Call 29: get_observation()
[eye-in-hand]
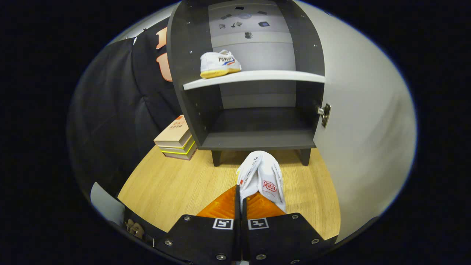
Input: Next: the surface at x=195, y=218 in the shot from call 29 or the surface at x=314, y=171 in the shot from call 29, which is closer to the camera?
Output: The surface at x=195, y=218 in the shot from call 29.
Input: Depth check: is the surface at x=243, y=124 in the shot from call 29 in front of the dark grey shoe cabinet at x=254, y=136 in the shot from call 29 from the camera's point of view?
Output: Nope.
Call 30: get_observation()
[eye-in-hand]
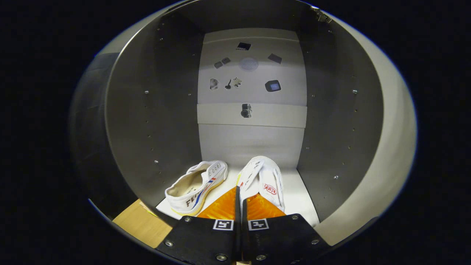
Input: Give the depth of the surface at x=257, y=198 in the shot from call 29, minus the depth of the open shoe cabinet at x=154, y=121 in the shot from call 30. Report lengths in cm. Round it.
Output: -10 cm.
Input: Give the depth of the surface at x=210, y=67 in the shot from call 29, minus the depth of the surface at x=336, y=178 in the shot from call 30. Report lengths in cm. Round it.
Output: 10 cm.
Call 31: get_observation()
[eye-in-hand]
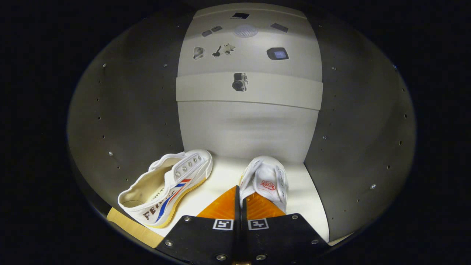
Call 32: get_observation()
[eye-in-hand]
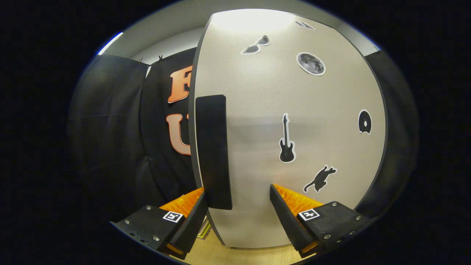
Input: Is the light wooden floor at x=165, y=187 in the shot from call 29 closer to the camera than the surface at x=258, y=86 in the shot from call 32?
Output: Nope.
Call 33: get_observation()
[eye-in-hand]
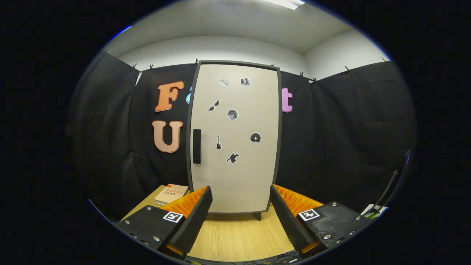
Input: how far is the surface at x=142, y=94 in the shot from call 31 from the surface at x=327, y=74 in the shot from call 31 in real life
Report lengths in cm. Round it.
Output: About 36 cm.
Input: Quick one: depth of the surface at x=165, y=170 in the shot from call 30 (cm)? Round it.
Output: About 24 cm.
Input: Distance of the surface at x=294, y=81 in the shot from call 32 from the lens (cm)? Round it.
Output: About 12 cm.
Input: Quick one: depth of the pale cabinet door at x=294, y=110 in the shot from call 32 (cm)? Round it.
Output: About 12 cm.
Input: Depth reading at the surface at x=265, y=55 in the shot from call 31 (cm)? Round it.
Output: About 20 cm.
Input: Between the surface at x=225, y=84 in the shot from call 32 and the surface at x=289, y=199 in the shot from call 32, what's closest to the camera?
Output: The surface at x=289, y=199 in the shot from call 32.
